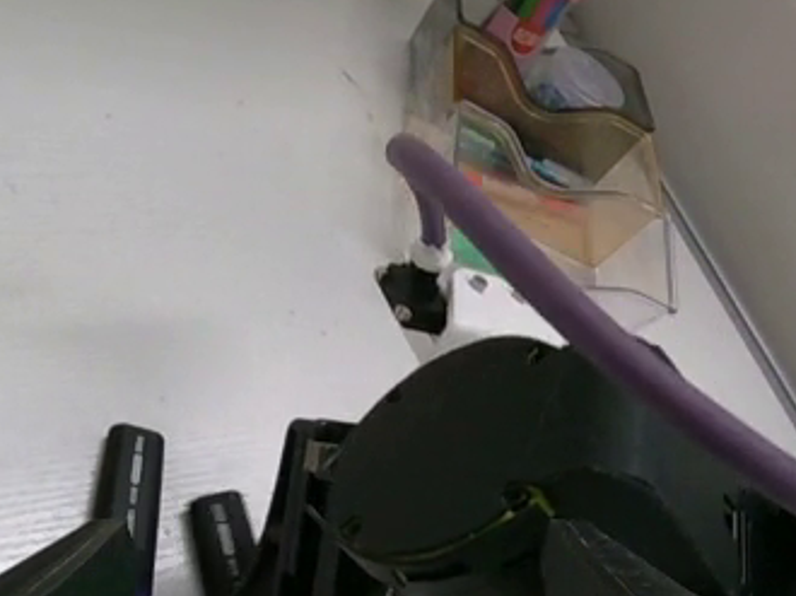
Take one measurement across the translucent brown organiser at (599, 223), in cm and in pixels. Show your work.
Real span ≈ 21.6 cm
Edges: (425, 16), (669, 232)
Span in the image = √((669 - 425)² + (232 - 16)²) = 326 px
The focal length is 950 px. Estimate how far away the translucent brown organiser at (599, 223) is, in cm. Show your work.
Depth = focal length × real span / span in the image = 950 × 21.6 / 326 = 62.9 cm
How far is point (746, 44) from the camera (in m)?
0.74
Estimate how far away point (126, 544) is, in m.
0.15
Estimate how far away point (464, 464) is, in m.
0.17
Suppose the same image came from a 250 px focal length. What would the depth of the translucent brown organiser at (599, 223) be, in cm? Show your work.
Depth = focal length × real span / span in the image = 250 × 21.6 / 326 = 16.6 cm
